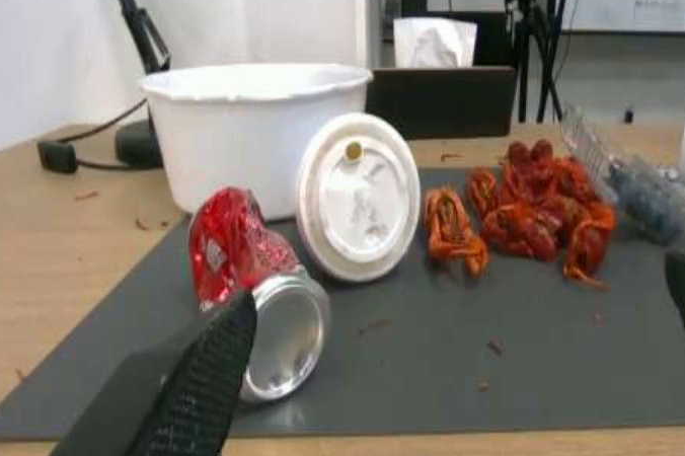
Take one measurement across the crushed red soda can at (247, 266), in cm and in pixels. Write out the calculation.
Real size ≈ 12.6 cm
Opposite edges: (215, 194), (301, 383)
Size in pixels = √((301 − 215)² + (383 − 194)²) = 208 px
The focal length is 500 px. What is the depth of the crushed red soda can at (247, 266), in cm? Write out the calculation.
Distance from the camera = focal length × real size / size in pixels = 500 × 12.6 / 208 = 30.3 cm
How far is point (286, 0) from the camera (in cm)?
73.8
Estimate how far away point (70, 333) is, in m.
0.311
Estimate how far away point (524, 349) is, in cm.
29.6
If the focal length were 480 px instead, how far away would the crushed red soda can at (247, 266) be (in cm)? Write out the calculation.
Distance from the camera = focal length × real size / size in pixels = 480 × 12.6 / 208 = 29.1 cm
